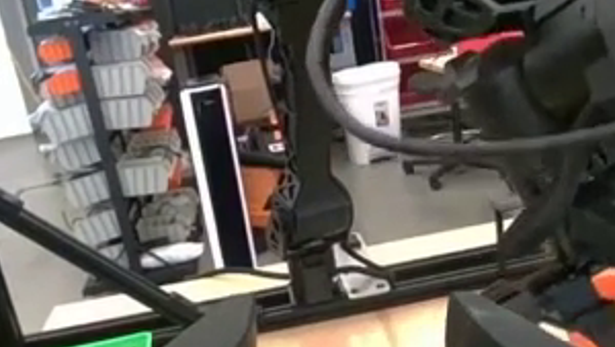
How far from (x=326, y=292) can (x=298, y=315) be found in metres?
0.04

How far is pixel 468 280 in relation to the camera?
75.5cm

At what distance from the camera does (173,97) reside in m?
3.09

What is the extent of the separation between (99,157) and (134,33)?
1.722ft

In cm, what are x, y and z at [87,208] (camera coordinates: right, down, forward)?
(-92.5, 14.8, 275.9)

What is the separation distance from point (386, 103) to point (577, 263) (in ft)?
11.46

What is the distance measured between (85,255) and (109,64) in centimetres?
211.0

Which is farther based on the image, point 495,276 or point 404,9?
point 495,276

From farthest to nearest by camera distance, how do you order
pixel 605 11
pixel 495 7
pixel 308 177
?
pixel 308 177, pixel 495 7, pixel 605 11

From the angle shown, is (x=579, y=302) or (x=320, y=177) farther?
(x=320, y=177)

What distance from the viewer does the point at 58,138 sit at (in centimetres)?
266.8

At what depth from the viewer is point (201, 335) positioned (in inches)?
3.36

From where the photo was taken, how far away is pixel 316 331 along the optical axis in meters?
0.72

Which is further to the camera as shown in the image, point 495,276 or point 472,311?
point 495,276

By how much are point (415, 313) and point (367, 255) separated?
0.492 ft

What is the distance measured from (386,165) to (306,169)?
3370mm

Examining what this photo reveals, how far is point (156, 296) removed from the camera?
28.59 inches

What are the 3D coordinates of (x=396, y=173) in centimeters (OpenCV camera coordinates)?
(50.5, 0.4, 382.5)

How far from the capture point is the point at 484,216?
304.0cm

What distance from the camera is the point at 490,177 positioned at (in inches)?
137.97

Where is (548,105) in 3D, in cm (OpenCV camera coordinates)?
(12.1, -3.4, 34.2)

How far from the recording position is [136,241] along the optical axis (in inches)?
112.32

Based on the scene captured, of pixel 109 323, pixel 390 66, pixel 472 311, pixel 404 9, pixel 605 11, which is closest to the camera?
pixel 472 311
